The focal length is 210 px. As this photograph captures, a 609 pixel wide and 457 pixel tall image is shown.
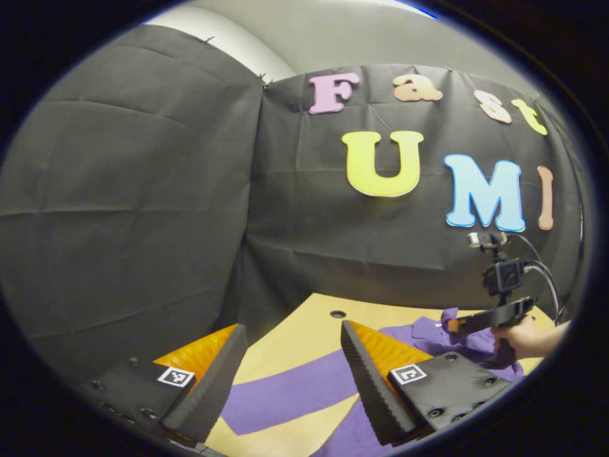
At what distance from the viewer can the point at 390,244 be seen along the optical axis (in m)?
0.754

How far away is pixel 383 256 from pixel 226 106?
1146 millimetres

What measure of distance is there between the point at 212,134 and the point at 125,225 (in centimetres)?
62.0

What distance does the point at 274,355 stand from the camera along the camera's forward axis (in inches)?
15.81

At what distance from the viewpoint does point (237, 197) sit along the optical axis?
1.028 metres

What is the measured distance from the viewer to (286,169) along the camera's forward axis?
1002mm

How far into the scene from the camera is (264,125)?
1.101 m

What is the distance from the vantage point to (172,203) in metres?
0.655

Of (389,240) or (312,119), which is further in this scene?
(312,119)

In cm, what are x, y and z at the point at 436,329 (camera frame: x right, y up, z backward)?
(43.9, -36.7, -47.7)

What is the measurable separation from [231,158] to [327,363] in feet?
3.495

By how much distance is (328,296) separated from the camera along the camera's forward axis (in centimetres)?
81.0

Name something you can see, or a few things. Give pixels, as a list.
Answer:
- outstretched sleeve (292,387)

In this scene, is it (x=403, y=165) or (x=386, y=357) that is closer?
(x=386, y=357)

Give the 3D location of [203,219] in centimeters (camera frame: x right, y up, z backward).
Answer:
(-44.3, 4.9, -81.7)

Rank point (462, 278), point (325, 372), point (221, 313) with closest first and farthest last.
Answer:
point (325, 372) → point (462, 278) → point (221, 313)

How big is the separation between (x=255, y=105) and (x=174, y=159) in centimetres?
79.1

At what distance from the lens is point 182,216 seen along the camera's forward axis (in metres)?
0.704
